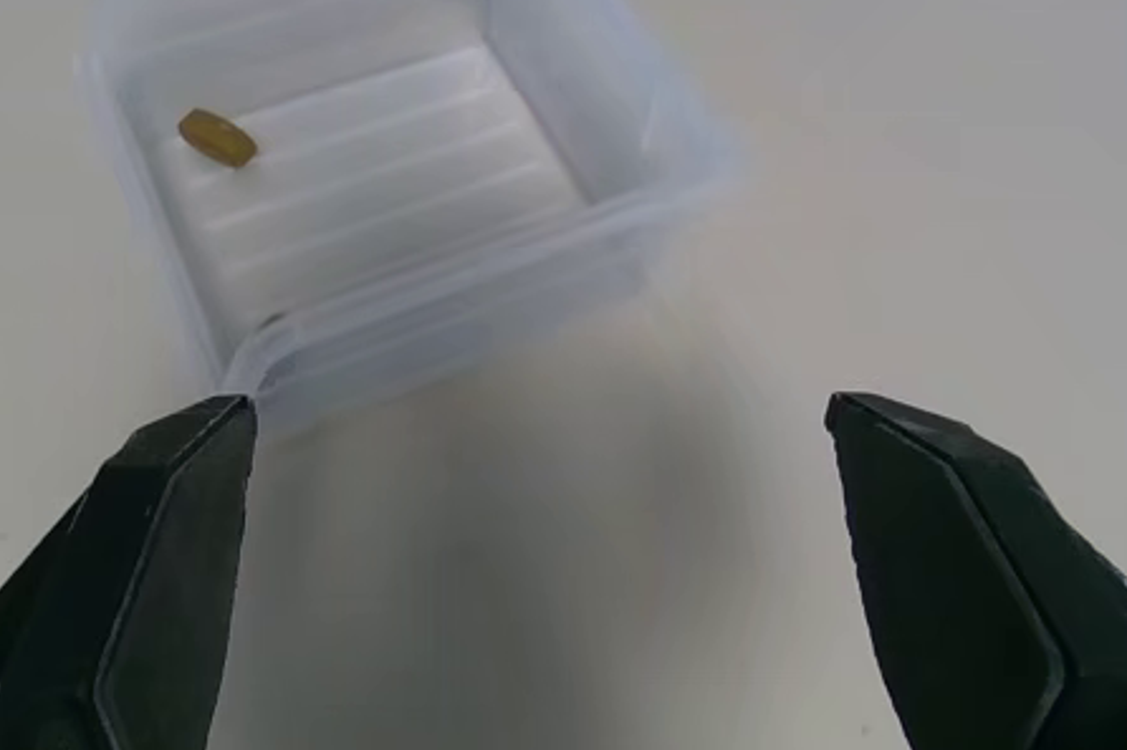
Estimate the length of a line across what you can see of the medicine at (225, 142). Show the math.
Actual span ≈ 1.7 cm
Endpoints: (183, 121), (251, 155)
Span in the image = sqrt((251 - 183)^2 + (155 - 121)^2) = 76 px
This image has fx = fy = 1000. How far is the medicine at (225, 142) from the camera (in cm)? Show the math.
Distance = focal length * actual span / span in the image = 1000 * 1.7 / 76 = 22.4 cm
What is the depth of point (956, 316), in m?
0.218
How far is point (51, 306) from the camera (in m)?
0.218
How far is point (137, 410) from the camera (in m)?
0.206
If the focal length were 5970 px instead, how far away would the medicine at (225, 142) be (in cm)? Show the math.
Distance = focal length * actual span / span in the image = 5970 * 1.7 / 76 = 133.5 cm
